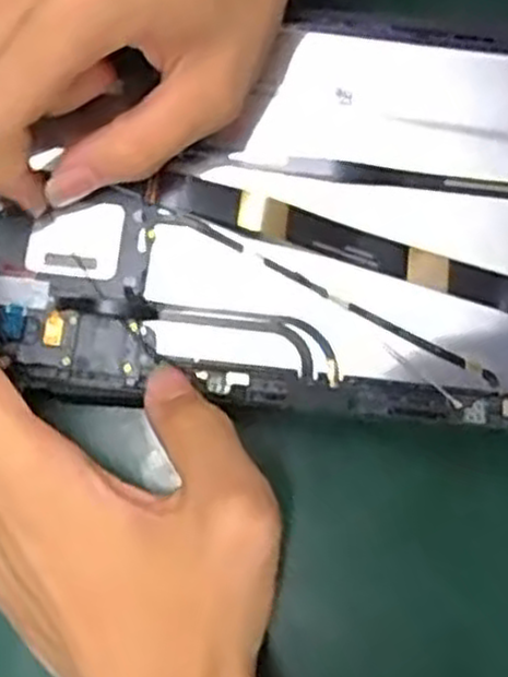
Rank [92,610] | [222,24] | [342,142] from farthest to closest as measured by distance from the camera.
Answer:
[342,142], [222,24], [92,610]

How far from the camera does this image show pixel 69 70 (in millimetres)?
258

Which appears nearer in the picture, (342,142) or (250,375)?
(250,375)

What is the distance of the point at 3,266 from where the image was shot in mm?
303

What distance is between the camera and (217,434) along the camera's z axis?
26.1 cm

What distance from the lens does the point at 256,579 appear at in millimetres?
248

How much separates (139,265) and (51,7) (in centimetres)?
9.5

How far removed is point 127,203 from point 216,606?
14.5cm

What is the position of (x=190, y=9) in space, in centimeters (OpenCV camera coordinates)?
(-2.1, -10.7, 26.9)

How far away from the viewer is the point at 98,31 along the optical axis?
25.6 centimetres

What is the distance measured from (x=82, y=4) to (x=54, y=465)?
0.450ft

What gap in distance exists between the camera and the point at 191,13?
10.64 inches

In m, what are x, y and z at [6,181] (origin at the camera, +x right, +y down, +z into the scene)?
(-0.082, -0.052, 0.278)

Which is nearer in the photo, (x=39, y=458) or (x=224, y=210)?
(x=39, y=458)

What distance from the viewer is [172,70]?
0.287m

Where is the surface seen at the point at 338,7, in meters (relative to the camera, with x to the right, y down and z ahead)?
(0.032, -0.128, 0.321)

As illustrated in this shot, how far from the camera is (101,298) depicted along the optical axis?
30.1 centimetres

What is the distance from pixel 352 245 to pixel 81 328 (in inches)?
3.99

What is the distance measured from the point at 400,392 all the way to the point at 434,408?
0.013m

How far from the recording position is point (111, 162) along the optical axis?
0.293m

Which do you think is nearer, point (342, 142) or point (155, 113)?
point (155, 113)

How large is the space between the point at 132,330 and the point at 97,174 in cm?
5.6

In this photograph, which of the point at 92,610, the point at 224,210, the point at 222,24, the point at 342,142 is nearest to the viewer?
the point at 92,610
